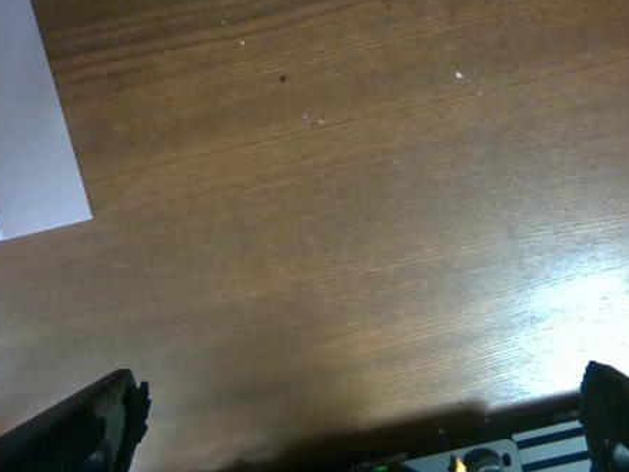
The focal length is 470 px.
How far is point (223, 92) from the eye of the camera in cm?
32.7

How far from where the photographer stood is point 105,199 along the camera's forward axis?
1.135ft

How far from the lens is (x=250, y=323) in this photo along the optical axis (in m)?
0.35

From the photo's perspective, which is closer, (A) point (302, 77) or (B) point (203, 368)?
(A) point (302, 77)

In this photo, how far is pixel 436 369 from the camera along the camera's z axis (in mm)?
349

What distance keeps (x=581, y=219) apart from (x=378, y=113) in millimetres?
166

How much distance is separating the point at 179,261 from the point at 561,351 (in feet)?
0.96

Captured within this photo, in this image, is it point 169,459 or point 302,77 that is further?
point 169,459

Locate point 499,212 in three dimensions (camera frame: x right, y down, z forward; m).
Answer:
(0.134, -0.017, 0.327)

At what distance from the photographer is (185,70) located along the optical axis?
32.7cm

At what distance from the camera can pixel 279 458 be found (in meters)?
0.37

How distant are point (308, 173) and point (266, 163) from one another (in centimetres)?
3.0

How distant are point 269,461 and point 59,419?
0.33m

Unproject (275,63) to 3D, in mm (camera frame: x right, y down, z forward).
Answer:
(-27, -120, 322)

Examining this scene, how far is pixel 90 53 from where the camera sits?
0.33m

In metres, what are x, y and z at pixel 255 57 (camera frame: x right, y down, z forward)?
(-0.041, -0.124, 0.322)

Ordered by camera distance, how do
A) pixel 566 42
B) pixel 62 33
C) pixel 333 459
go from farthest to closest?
pixel 333 459, pixel 62 33, pixel 566 42

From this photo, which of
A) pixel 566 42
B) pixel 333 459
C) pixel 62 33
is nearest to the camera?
pixel 566 42

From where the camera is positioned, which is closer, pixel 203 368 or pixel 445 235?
pixel 445 235

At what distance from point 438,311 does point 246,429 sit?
6.91 inches

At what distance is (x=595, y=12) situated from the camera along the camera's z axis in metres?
0.30

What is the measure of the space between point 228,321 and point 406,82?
8.55 inches

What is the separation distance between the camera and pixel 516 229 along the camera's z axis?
32.8cm
